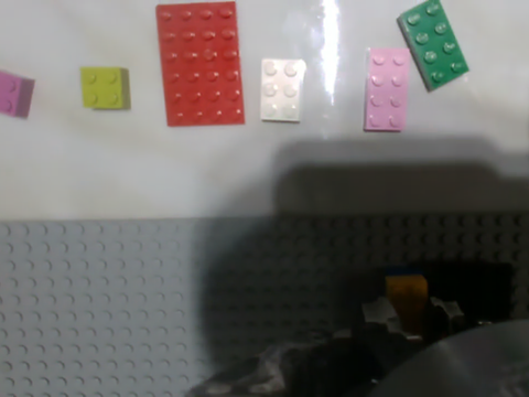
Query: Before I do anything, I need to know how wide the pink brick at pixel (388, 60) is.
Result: 1.7 centimeters.
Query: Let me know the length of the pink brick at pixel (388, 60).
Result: 3.2 centimeters.
